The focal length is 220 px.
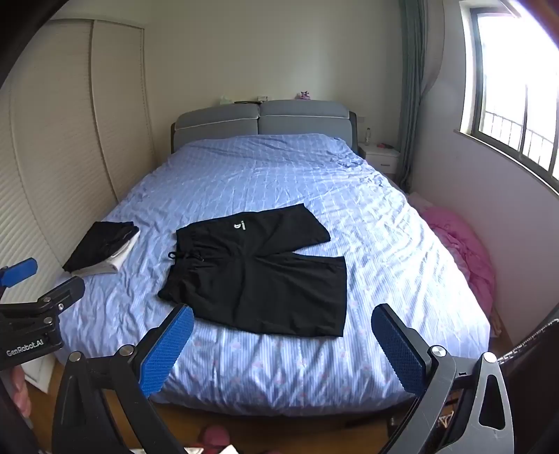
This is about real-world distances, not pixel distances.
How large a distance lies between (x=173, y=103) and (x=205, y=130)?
0.736 meters

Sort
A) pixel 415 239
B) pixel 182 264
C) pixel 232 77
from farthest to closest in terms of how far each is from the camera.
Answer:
1. pixel 232 77
2. pixel 415 239
3. pixel 182 264

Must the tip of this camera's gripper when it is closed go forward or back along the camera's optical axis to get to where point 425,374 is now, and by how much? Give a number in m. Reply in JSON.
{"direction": "back", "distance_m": 0.075}

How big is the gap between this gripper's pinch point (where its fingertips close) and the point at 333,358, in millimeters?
390

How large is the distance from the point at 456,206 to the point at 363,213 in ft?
4.125

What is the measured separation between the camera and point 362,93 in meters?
1.900

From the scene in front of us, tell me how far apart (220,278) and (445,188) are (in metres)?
1.981

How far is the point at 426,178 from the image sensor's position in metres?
1.765

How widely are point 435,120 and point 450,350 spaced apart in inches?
80.63

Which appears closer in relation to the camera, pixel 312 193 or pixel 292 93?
pixel 312 193

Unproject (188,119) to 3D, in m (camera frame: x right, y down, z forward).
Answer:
(-0.994, -1.281, 1.861)

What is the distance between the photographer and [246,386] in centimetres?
39.3

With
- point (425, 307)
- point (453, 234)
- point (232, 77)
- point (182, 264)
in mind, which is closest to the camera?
point (425, 307)

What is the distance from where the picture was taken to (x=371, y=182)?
114.3 cm

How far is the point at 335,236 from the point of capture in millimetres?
754

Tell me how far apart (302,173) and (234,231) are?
2.203 ft

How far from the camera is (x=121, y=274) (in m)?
0.616

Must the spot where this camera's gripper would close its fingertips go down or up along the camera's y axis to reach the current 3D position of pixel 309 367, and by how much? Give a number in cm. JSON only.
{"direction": "down", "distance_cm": 24.7}

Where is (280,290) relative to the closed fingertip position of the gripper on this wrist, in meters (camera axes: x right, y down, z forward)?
(-0.006, 0.098, 0.435)

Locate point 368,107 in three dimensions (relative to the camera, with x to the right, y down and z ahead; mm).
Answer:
(1003, -1535, 2002)

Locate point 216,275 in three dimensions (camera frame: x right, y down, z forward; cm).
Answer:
(-18.8, 10.3, 59.0)

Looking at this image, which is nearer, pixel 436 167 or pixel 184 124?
pixel 436 167

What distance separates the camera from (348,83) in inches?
72.75

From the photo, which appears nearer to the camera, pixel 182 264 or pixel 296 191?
pixel 182 264

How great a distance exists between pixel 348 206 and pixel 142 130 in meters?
2.475

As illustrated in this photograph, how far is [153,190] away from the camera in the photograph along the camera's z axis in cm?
117.1

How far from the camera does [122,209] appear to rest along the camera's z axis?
100.8 cm
